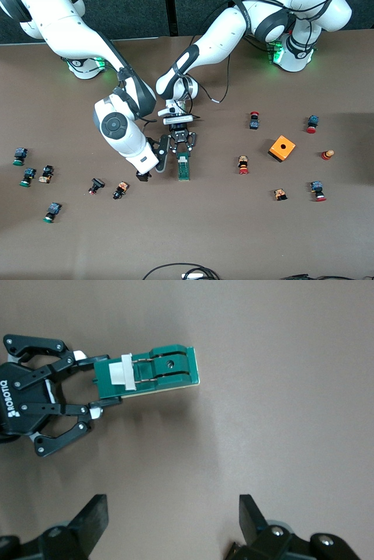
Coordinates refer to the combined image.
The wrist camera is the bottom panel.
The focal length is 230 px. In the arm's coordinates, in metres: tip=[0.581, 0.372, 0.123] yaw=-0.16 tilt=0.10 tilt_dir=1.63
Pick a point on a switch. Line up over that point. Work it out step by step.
Switch: at (167, 371)
Spot straight below the gripper: (181, 464)
Error right in the picture ≈ -0.012 m
Error up in the picture ≈ 0.112 m
Picture right, in the arm's axes = (cos(yaw), sin(yaw)) = (cos(-0.16), sin(-0.16)) = (0.987, -0.159)
Picture up, in the arm's axes = (-sin(yaw), cos(yaw)) = (0.159, 0.987)
Move = error right · picture right + error up · picture up = -0.012 · (0.987, -0.159) + 0.112 · (0.159, 0.987) = (0.006, 0.112) m
Goal = tip + move = (0.581, 0.372) + (0.006, 0.112) = (0.587, 0.484) m
Distance to move = √(0.006² + 0.112²) = 0.112 m
Already lined up (within 0.02 m)? 0.112 ≥ 0.02, so no
